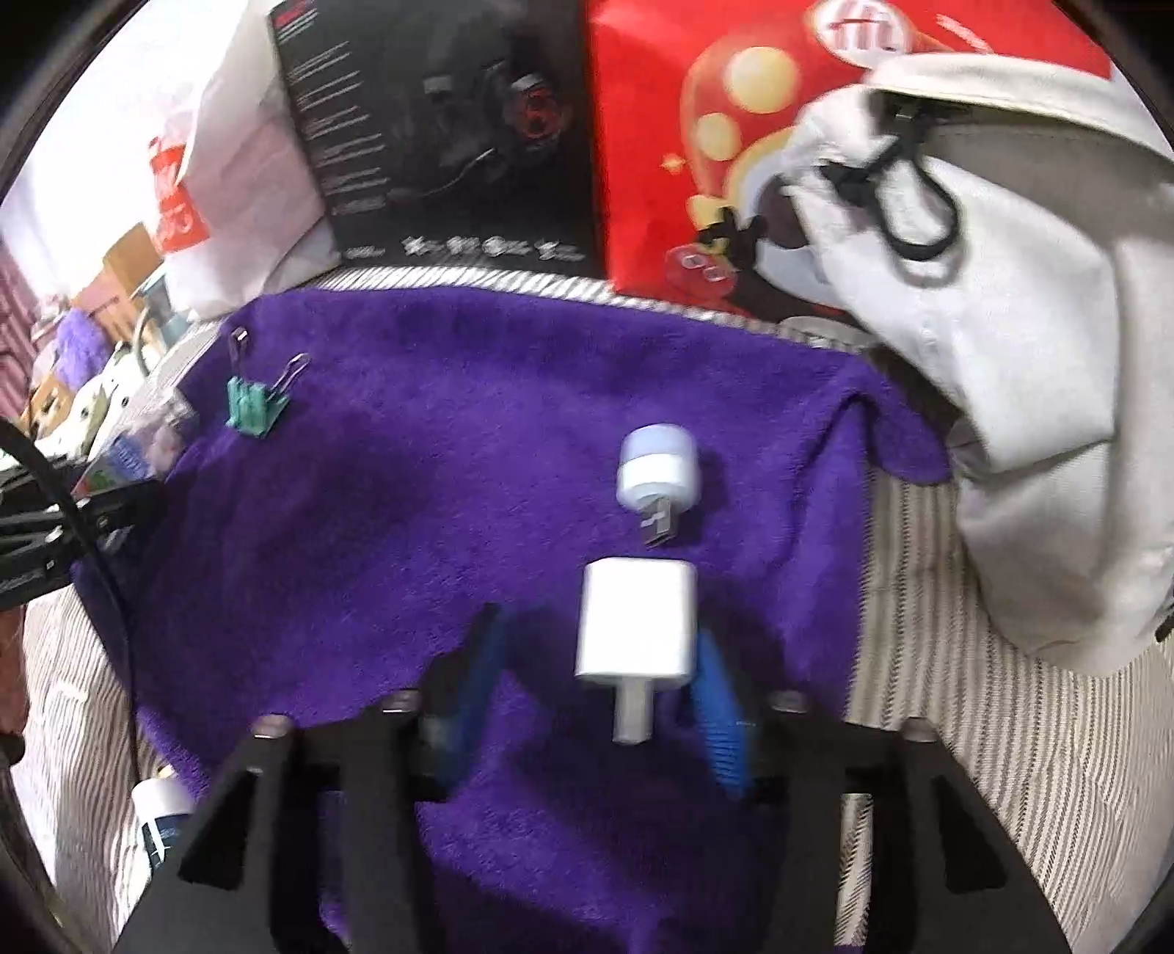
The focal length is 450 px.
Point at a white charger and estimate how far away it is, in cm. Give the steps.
Position in the image: (637, 621)
Edges: (578, 647), (693, 655)
Apparent size = sqrt((693 - 578)^2 + (655 - 647)^2) = 115 px
True size: about 2.7 cm
Distance from the camera = focal length * true size / apparent size = 450 * 2.7 / 115 = 10.6 cm
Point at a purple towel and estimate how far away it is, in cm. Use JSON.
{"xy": [434, 472], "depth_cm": 16.0}
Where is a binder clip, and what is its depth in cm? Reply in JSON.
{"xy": [254, 405], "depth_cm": 17.3}
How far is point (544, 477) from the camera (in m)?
0.154
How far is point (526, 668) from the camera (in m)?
0.121
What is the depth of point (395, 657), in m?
0.124
